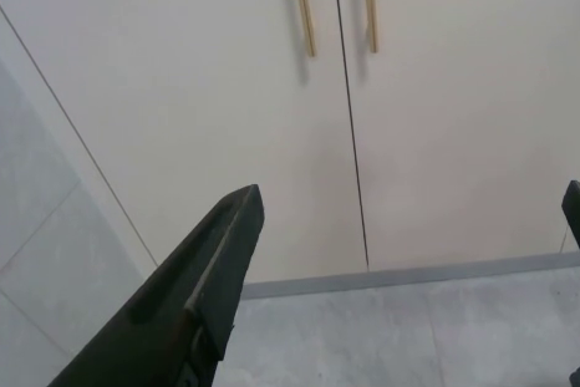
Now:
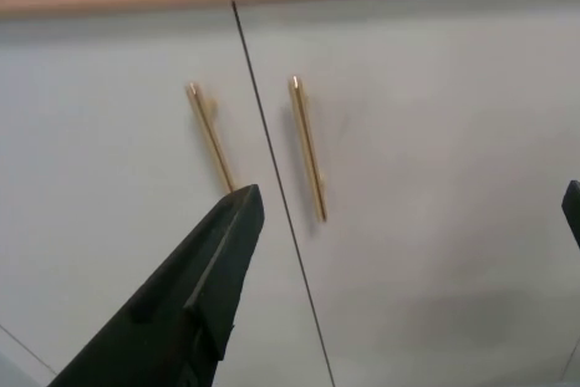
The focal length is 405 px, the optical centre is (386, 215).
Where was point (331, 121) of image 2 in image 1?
out of view
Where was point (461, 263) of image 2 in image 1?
[473, 113]
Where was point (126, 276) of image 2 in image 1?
[217, 120]
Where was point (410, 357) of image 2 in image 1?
[431, 222]
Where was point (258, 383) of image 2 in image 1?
[304, 251]
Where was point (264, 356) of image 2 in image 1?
[312, 217]
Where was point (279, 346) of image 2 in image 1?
[326, 204]
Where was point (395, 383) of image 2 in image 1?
[417, 256]
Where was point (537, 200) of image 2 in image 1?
[529, 49]
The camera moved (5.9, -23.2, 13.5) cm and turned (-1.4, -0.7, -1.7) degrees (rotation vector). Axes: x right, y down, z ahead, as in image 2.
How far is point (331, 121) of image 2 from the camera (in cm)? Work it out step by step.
Same point in image 1: out of view, so can't triangulate
Depth ~ 34.4 cm
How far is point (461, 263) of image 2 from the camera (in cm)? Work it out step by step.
Same point in image 1: (473, 113)
Lens distortion: small
Without the rotation = (473, 113) rotated by (1.4, 0.7, 1.7) degrees = (482, 105)
Parallax in y = 105 - 263 = -158 px
Pixels from centre = 105 - 215 = -110 px
Depth = (focal length * move down - pixels from centre * move ahead) / parallax = (405 * (-23.2) - (-110) * 13.5) / (-158) = (-9396 - (-1485)) / (-158) = -7911 / (-158) = 50.1 cm
